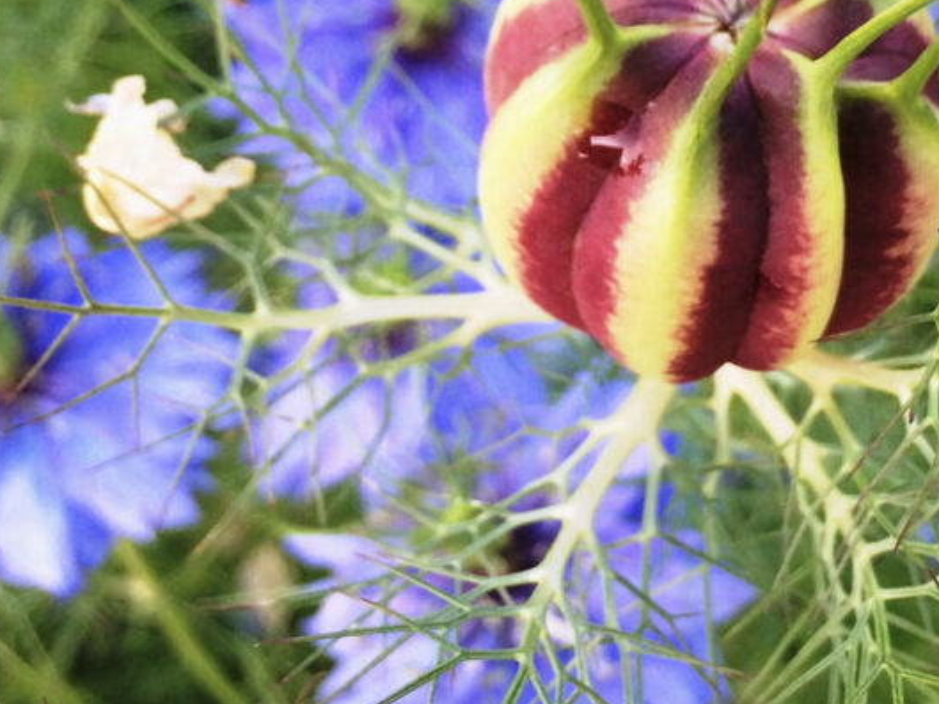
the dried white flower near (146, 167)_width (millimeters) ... 10
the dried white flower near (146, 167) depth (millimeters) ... 122
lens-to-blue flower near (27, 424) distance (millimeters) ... 134
